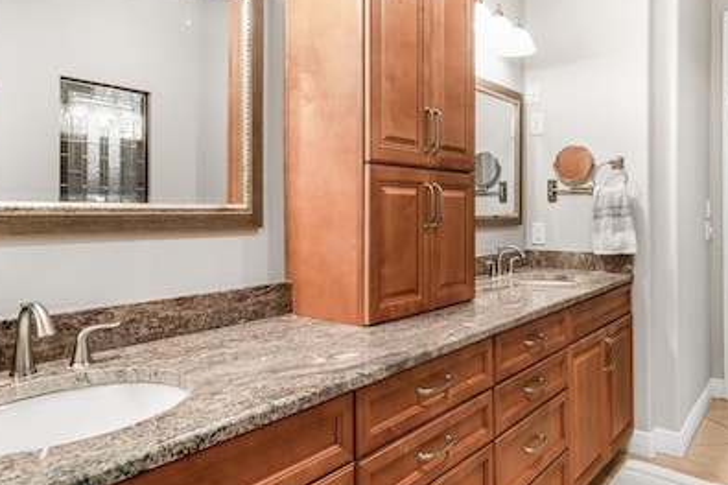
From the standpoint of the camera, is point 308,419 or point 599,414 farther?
point 599,414

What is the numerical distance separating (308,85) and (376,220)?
499 millimetres

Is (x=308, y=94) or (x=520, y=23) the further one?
(x=520, y=23)

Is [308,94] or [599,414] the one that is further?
[599,414]

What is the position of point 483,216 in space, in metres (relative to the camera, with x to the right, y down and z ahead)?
(0.62, -0.14, 2.71)

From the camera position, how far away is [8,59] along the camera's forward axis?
44.8 inches

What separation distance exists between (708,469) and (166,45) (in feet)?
9.78

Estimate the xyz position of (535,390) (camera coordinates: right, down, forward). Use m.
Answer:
(0.57, 0.49, 1.79)

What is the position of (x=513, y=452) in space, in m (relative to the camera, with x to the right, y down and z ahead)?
(0.47, 0.66, 1.68)

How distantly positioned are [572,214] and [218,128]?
7.06 ft

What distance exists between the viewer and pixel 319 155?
64.4 inches

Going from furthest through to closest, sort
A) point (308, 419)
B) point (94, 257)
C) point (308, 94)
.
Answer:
1. point (308, 94)
2. point (94, 257)
3. point (308, 419)

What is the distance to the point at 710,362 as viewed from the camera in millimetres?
3521

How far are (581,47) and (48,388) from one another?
9.64 feet

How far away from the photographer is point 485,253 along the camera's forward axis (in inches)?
108

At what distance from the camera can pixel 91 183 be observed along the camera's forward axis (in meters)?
1.29

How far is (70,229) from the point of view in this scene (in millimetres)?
1244

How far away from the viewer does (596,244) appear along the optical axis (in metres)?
2.72

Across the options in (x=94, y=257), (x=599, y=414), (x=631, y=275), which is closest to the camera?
(x=94, y=257)

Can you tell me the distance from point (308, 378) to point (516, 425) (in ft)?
2.99

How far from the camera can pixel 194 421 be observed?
33.3 inches

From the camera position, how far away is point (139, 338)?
1.35m

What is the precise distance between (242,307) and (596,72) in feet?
7.67
